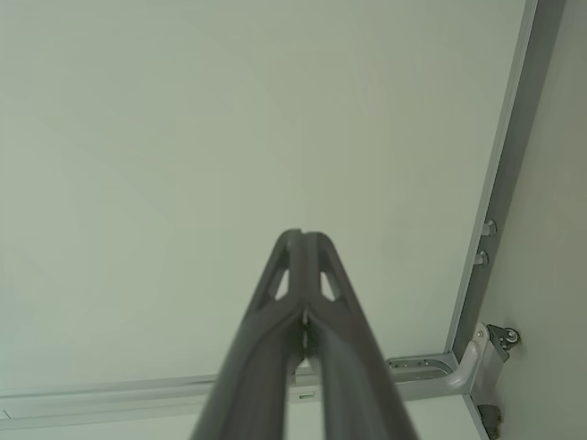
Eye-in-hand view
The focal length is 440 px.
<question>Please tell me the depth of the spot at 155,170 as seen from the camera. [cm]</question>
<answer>79 cm</answer>
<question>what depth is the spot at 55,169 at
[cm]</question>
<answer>77 cm</answer>
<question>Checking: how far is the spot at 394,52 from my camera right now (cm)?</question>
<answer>71 cm</answer>
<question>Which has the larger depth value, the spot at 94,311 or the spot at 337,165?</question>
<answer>The spot at 94,311</answer>
